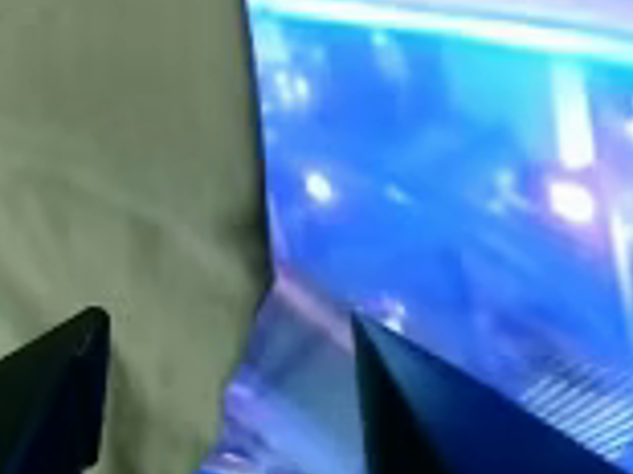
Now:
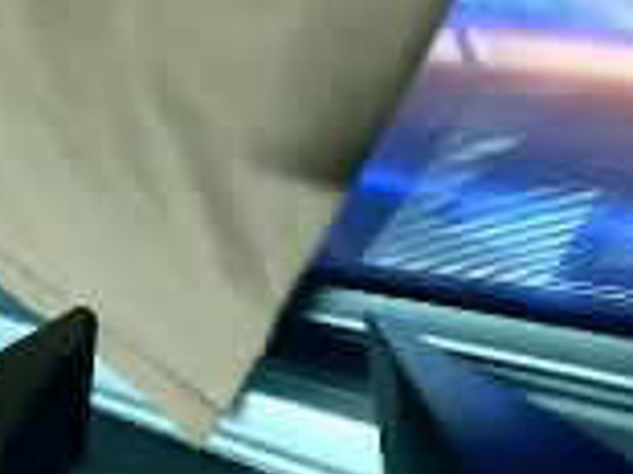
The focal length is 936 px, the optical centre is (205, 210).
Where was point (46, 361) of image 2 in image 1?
on the gripper
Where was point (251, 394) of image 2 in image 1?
out of view
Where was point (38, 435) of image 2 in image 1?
on the gripper
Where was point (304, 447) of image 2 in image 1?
out of view
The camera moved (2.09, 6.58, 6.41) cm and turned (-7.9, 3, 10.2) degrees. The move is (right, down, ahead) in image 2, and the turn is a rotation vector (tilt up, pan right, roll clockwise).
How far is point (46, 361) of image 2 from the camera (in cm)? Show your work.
In image 1: it moves with the camera, so can't triangulate
Depth ≈ 13.8 cm
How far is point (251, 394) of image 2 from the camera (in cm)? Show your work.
In image 1: out of view, so can't triangulate
Depth ≈ 26.4 cm
